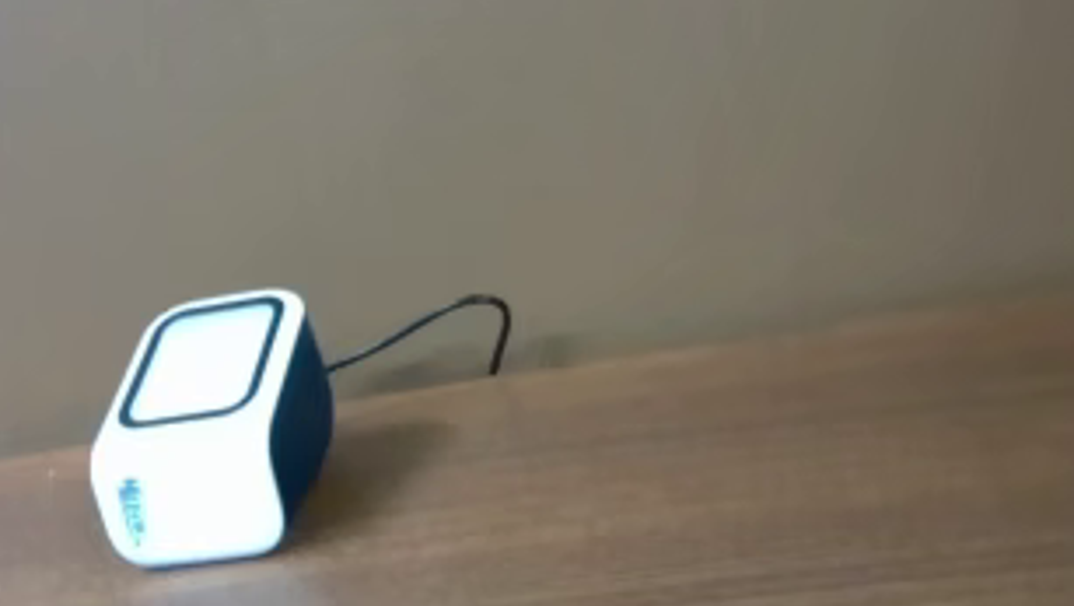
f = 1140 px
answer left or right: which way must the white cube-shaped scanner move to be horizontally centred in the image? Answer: right
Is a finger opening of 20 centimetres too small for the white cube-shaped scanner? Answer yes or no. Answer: No.
